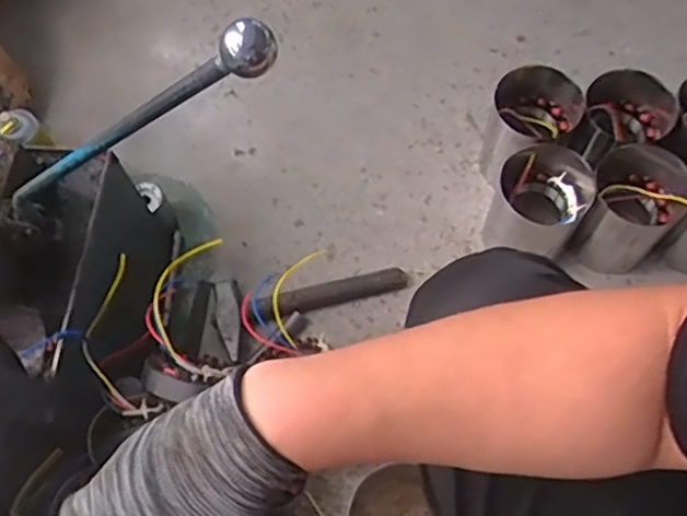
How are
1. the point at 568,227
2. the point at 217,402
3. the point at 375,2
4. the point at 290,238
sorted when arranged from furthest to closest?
1. the point at 375,2
2. the point at 290,238
3. the point at 568,227
4. the point at 217,402

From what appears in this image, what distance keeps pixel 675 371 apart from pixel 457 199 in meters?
0.718

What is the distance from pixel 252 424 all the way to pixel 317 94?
88.9 centimetres

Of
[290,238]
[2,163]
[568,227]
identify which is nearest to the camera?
[2,163]

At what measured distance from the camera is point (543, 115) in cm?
101.5

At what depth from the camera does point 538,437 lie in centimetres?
37.4

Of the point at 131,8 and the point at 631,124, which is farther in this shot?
the point at 131,8

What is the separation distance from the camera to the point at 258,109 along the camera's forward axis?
1151 mm

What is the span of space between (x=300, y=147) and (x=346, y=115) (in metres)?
0.095

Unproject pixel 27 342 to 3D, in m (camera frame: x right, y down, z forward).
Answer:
(-0.331, 0.089, 0.725)

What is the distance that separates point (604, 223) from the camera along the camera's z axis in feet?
2.992

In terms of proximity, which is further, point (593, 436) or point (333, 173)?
point (333, 173)

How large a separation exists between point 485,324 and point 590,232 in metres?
0.607

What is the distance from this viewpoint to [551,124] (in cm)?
102.3

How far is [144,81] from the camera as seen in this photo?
117.8 centimetres

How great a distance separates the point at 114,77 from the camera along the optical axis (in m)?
1.212

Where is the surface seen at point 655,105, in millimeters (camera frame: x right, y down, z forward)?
(448, -219, 991)

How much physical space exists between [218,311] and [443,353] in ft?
2.104

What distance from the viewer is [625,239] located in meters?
0.942

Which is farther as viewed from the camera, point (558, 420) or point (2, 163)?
point (2, 163)

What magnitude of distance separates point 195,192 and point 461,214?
410 mm

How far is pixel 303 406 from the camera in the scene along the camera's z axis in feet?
1.162

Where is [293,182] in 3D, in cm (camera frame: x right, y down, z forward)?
(-7.9, -12.0, 109.1)
